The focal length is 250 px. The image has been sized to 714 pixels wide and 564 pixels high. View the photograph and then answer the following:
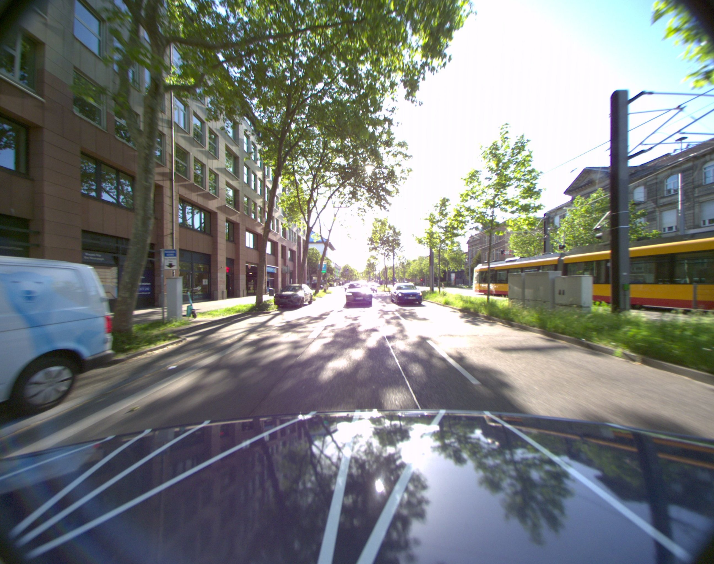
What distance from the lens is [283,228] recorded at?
39.0 m

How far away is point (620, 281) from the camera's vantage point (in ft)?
26.5

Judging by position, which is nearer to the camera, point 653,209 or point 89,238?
point 89,238

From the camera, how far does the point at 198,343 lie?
726 cm

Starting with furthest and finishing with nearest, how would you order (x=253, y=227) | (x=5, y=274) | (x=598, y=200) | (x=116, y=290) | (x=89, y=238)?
(x=598, y=200) > (x=253, y=227) > (x=89, y=238) > (x=116, y=290) > (x=5, y=274)

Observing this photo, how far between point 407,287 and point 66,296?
1624cm

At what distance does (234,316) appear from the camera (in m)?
11.9

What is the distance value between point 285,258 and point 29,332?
3746 cm

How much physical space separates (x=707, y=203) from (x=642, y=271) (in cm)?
2995

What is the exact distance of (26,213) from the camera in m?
9.30

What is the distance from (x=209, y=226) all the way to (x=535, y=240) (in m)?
48.0

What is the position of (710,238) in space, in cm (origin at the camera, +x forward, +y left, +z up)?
(939, -1318, 173)

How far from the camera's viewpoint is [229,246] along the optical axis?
23.3 metres

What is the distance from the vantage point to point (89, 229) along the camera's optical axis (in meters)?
11.4

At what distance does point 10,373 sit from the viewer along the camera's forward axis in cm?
283

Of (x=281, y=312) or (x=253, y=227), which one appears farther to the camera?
(x=253, y=227)

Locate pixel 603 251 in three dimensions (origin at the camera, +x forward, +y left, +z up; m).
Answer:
(13.41, -13.12, 1.78)

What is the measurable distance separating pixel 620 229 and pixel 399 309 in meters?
8.30

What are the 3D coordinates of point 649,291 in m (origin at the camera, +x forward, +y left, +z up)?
(11.31, -13.11, -0.31)

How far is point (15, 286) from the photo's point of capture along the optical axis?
299 cm

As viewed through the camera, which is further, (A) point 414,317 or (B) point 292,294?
(B) point 292,294

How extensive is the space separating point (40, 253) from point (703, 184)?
53.3 metres

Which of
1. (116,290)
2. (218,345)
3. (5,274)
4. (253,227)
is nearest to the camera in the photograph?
(5,274)
